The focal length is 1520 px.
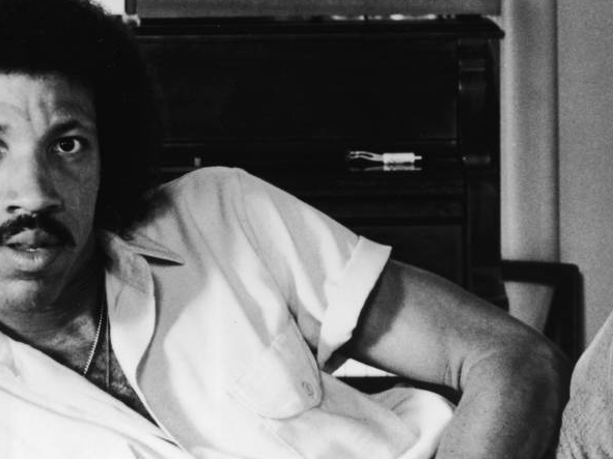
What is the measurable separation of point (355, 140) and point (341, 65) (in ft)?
0.34

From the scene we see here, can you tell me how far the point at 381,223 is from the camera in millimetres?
1991

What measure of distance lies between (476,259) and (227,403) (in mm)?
622

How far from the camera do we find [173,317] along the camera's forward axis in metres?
1.48

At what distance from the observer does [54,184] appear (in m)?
1.42

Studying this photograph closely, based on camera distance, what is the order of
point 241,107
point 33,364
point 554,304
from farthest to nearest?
point 554,304, point 241,107, point 33,364

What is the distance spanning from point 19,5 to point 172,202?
0.25 meters

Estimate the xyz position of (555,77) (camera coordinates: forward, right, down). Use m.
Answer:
(2.66, 0.43, -0.27)

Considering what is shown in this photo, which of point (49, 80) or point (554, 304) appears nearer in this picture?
point (49, 80)

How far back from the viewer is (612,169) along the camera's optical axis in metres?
2.69

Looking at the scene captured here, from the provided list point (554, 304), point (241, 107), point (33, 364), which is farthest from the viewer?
point (554, 304)

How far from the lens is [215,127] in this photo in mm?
2077

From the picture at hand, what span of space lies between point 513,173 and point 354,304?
49.6 inches

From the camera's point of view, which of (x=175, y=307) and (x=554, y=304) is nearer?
(x=175, y=307)

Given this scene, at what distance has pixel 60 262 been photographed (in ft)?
4.60

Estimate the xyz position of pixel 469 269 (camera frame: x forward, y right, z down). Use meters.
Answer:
(1.98, 0.21, 0.05)

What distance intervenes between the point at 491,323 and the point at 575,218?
1.25m

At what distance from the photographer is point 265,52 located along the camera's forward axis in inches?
81.5

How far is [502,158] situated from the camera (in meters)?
2.69

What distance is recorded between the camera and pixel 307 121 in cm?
208

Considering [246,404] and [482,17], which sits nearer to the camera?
[246,404]

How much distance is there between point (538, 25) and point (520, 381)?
131 centimetres

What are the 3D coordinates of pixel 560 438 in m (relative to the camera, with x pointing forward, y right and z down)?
(1.47, 0.24, 0.20)
